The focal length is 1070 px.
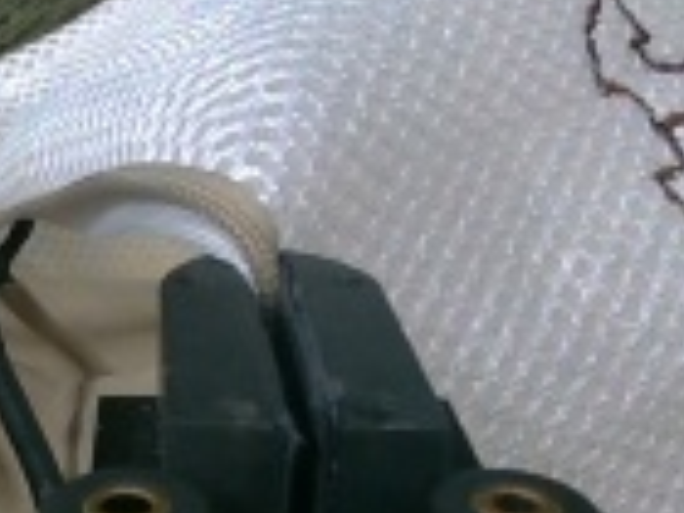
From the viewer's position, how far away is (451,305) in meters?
0.17

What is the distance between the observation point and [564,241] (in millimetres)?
180

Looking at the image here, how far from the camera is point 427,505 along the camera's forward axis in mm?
75

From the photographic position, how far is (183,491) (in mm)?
73

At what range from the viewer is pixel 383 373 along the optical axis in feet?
0.28

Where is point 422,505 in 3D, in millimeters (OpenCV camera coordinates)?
(5, 17, 76)

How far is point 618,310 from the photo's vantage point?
0.18 m

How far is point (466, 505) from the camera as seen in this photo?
74 mm

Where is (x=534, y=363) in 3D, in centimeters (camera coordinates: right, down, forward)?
(2.9, 1.7, 17.4)

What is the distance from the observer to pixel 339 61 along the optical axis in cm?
16.5

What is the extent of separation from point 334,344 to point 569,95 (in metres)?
0.11

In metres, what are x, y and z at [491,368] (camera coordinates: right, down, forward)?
(0.022, 0.018, 0.170)

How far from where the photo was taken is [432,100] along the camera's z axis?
0.17m
